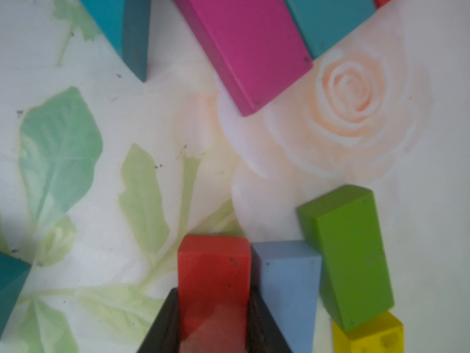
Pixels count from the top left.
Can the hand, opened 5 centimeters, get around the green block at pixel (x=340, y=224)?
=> Yes.
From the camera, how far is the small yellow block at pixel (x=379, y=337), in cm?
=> 10.4 centimeters.
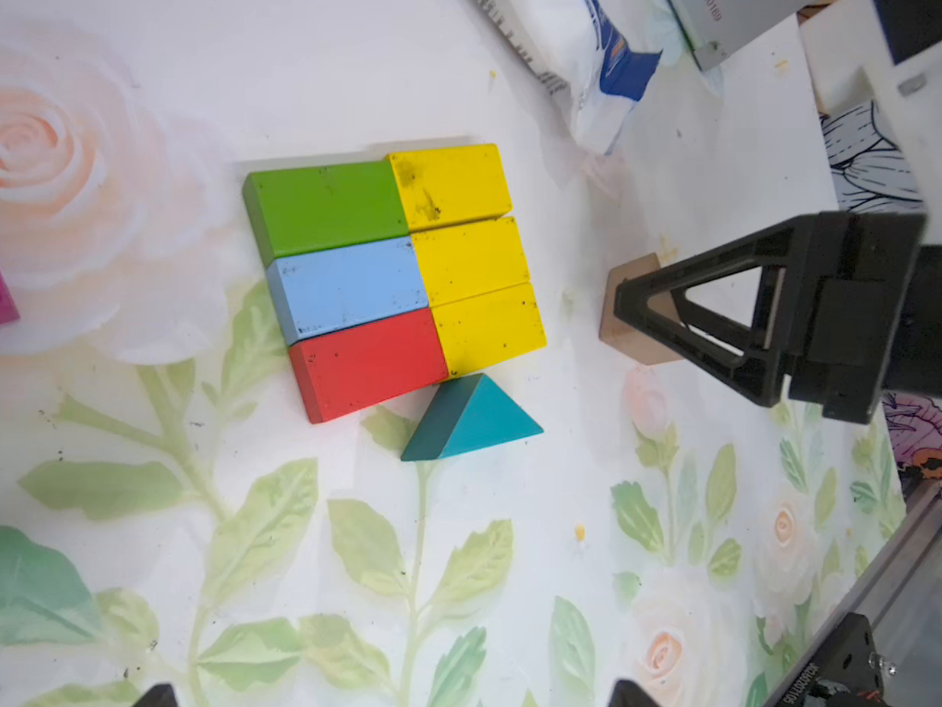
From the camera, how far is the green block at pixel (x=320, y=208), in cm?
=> 19.9 centimeters.
